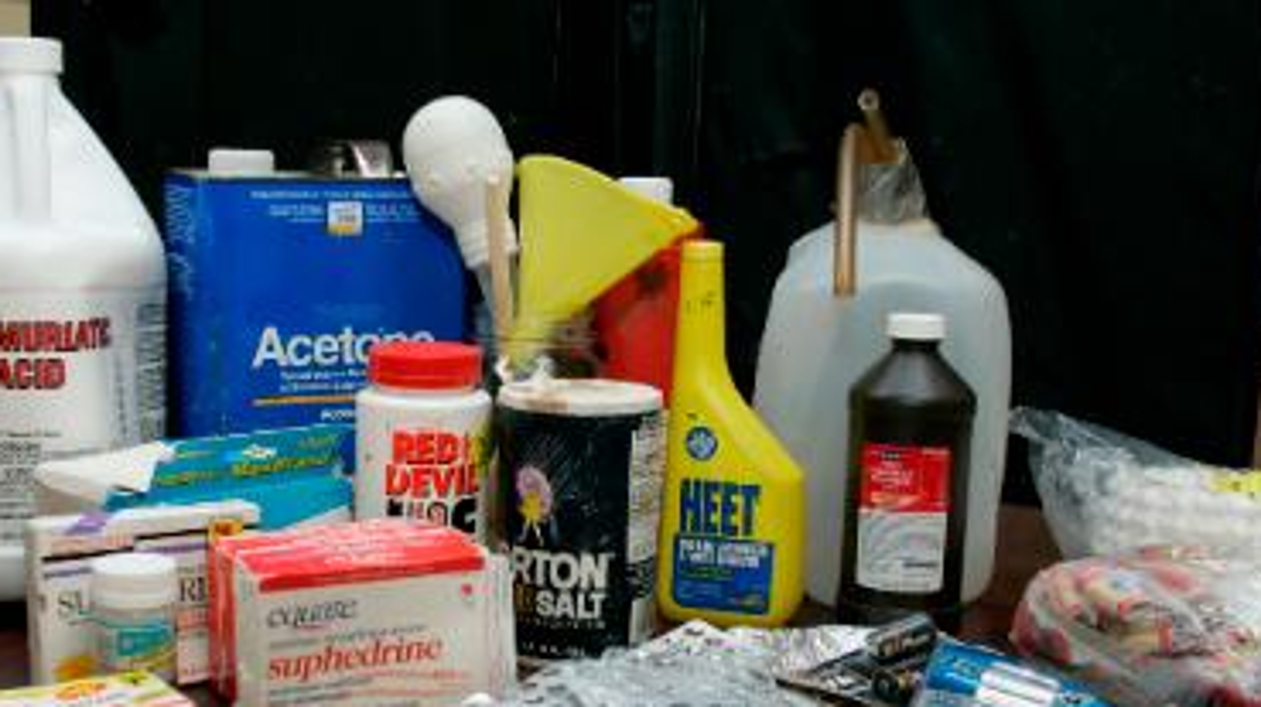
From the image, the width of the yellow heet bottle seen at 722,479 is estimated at 0.06 metres.
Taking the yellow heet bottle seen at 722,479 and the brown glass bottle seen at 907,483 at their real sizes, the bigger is the yellow heet bottle.
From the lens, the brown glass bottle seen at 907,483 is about 1.18 metres away.
